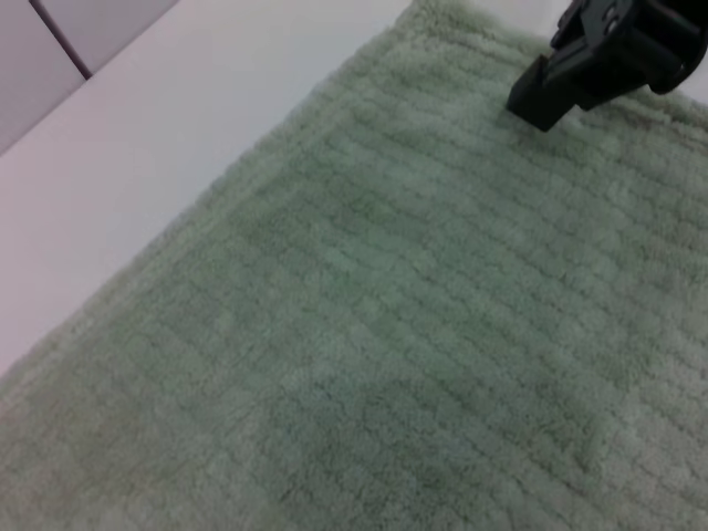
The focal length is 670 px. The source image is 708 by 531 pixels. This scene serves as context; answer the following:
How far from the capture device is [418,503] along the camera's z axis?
0.204 metres

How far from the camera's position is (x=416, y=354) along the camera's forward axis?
228mm

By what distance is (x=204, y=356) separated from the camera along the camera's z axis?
0.243m

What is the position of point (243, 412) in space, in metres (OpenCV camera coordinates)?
(-0.035, 0.049, 0.229)

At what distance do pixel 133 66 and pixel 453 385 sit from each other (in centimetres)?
23.0

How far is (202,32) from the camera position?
34.0cm

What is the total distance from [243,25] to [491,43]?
12.4cm

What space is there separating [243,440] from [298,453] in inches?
0.76

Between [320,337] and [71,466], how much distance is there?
9.5cm

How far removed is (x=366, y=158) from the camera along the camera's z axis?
0.275 metres

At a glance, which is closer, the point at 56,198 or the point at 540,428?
the point at 540,428

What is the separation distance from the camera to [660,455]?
198 mm

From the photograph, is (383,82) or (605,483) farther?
(383,82)

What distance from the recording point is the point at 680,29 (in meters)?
0.192

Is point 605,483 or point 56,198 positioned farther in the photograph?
point 56,198

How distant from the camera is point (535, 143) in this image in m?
0.261

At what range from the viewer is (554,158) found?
0.256 m

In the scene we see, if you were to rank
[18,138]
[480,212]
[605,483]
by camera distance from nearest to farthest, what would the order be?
1. [605,483]
2. [480,212]
3. [18,138]

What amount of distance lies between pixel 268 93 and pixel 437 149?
8.8 cm

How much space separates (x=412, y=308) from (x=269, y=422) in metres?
0.062

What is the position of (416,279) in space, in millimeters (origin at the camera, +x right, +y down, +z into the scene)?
(25, 4, 242)

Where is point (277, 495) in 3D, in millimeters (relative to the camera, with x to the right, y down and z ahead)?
(-22, 71, 213)

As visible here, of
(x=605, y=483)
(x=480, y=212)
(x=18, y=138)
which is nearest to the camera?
(x=605, y=483)
